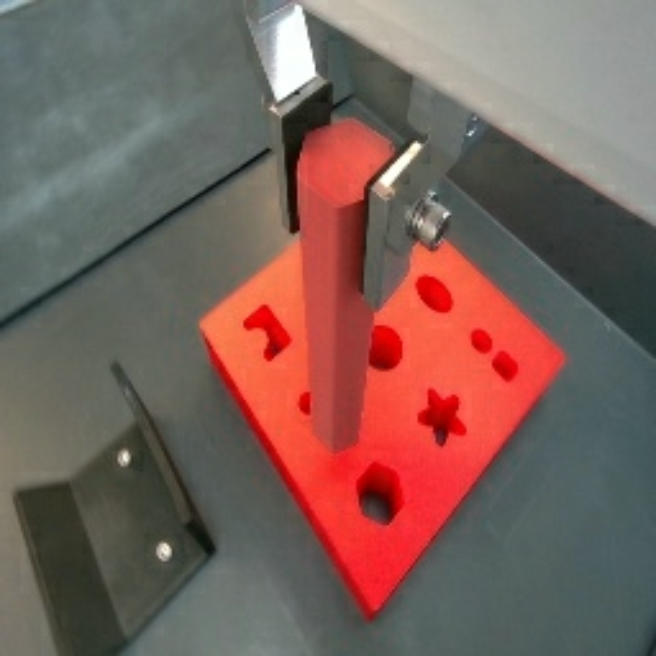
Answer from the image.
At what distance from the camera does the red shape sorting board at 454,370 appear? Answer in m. 0.334 metres
